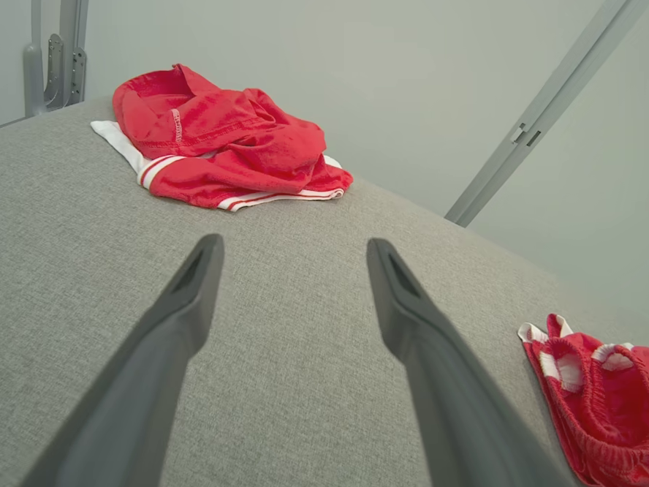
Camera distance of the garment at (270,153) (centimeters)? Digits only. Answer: 34
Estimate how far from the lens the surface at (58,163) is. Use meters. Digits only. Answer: 0.27
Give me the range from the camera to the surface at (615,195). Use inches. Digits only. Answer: 31
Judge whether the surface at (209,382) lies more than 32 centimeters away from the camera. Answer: no
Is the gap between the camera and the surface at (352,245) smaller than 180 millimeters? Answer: no
